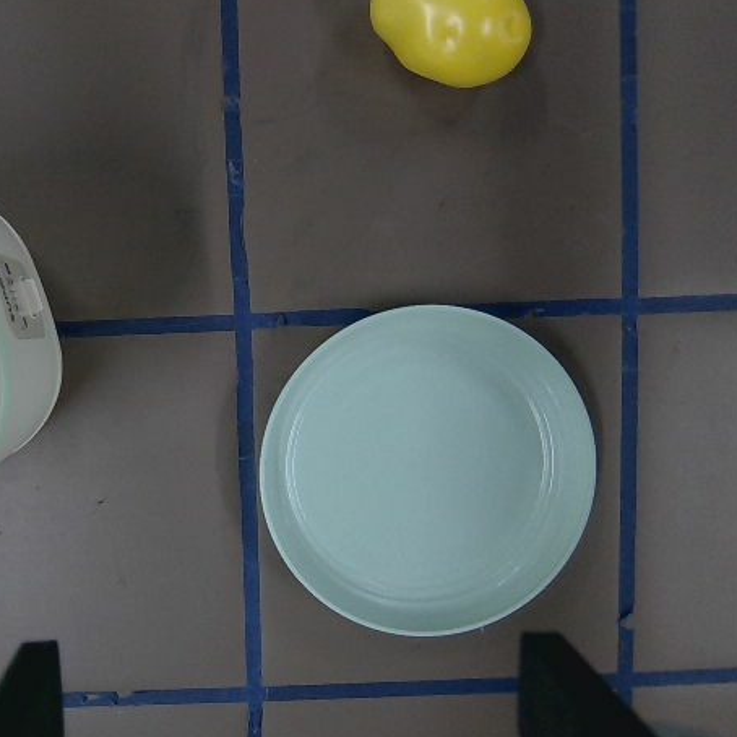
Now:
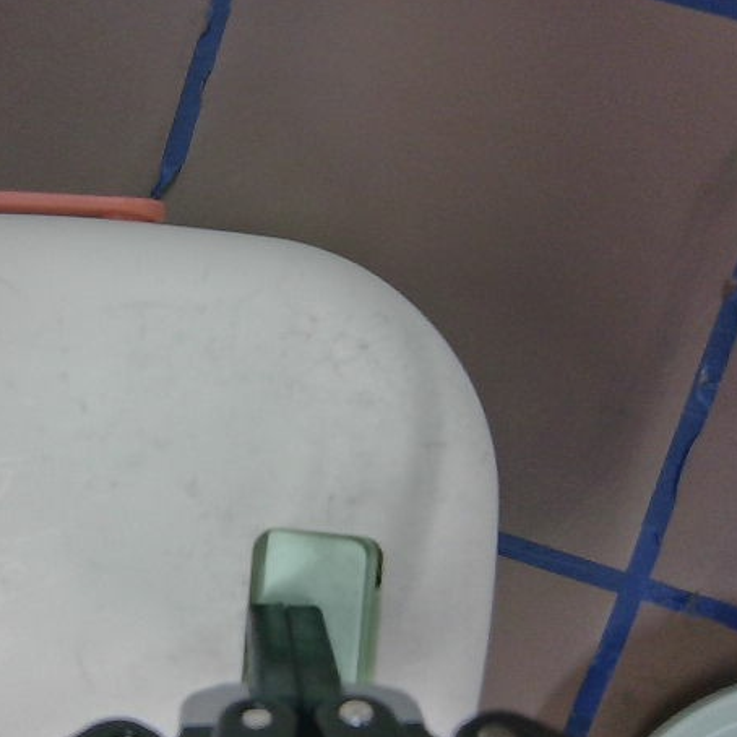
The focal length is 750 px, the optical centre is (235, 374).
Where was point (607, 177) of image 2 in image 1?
[121, 59]
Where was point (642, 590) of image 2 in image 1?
[249, 322]
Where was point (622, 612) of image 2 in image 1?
[242, 342]
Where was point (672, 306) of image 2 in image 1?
[194, 128]
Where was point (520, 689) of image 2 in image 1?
[199, 419]
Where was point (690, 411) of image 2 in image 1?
[232, 193]
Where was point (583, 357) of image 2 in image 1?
[152, 183]
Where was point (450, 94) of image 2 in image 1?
[0, 39]
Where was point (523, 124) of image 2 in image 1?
[55, 42]
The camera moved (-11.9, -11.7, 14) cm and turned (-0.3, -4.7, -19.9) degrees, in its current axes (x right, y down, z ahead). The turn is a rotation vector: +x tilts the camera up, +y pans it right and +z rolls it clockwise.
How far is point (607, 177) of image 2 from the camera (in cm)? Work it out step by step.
Match in image 1: (121, 59)
Lens distortion: small
Corrected for the turn = (121, 59) rotated by (0.3, 4.7, 19.9) degrees = (296, 46)
Disparity in x = 296 − 607 = -311 px
Pixels from centre = 296 − 235 = 61 px
Depth = (focal length × move right − pixels from centre × move ahead) / disparity = (750 × (-11.9) − 61 × 14) / (-311) = (-8925 − 854) / (-311) = -9779 / (-311) = 31.4 cm
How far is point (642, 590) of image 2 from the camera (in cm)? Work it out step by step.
Match in image 1: (249, 322)
Lens distortion: small
Corrected for the turn = (249, 322) rotated by (0.3, 4.7, 19.9) degrees = (327, 336)
Disparity in x = 327 − 642 = -315 px
Pixels from centre = 327 − 235 = 92 px
Depth = (focal length × move right − pixels from centre × move ahead) / disparity = (750 × (-11.9) − 92 × 14) / (-315) = (-8925 − 1288) / (-315) = -10213 / (-315) = 32.4 cm
